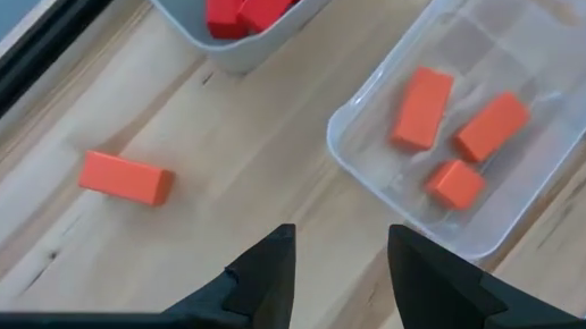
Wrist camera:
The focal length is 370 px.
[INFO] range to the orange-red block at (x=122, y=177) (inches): 11.1
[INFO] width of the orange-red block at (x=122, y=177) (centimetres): 2.8
